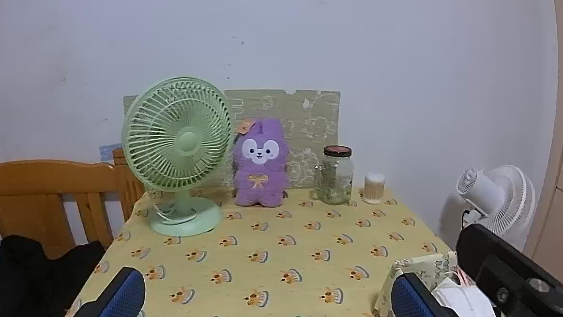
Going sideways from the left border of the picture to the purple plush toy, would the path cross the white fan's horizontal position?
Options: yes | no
no
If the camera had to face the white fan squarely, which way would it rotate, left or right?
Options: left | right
right
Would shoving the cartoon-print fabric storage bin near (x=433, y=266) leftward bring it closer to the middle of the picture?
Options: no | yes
yes
